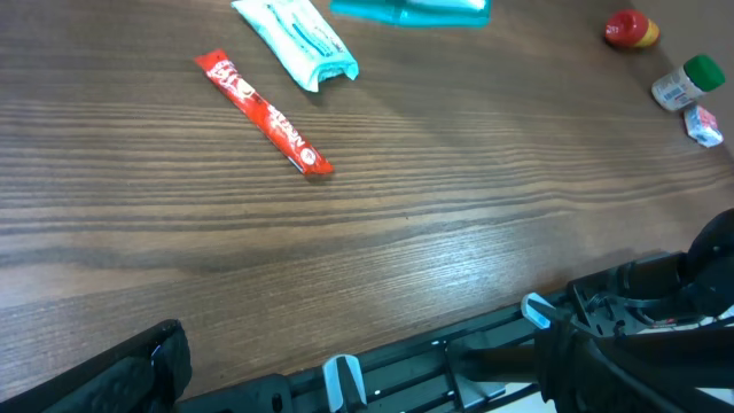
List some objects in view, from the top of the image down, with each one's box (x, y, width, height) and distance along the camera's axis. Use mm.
white teal tissue packet: [232, 0, 127, 92]; 359 mm
red yellow bottle: [606, 9, 55, 39]; 671 mm
red stick packet: [195, 49, 139, 125]; 330 mm
bottle with green cap: [651, 54, 75, 57]; 627 mm

